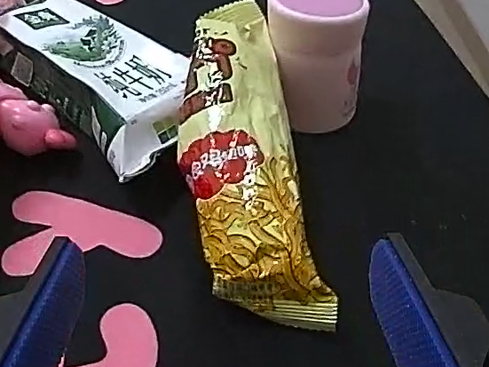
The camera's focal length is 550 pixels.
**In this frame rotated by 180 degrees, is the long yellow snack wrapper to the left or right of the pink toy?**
left

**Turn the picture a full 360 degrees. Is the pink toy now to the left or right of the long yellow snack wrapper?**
left

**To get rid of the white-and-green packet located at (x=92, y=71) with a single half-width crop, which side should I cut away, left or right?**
left

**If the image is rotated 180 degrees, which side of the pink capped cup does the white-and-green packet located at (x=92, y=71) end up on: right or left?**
right

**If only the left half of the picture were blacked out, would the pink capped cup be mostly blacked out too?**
no

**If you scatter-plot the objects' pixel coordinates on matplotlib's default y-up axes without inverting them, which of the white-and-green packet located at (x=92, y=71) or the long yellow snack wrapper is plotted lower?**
the white-and-green packet

